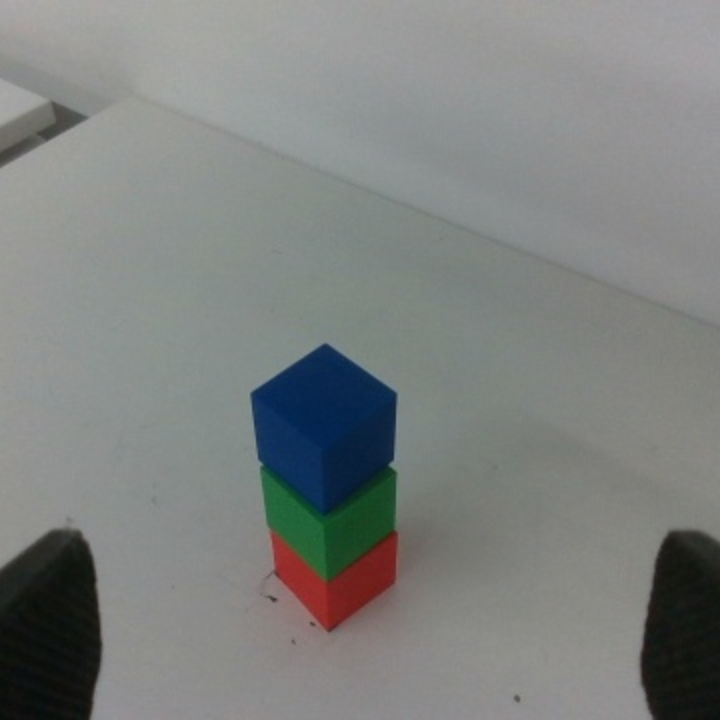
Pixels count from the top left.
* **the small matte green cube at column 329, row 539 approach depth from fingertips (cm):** 28.3
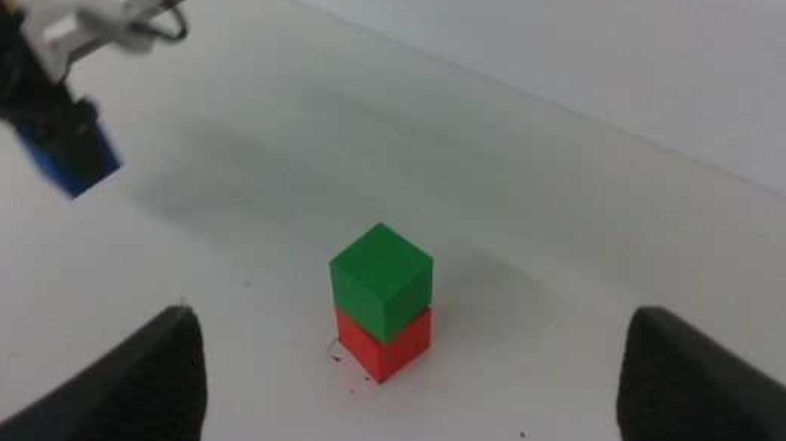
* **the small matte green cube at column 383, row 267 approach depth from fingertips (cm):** 29.9
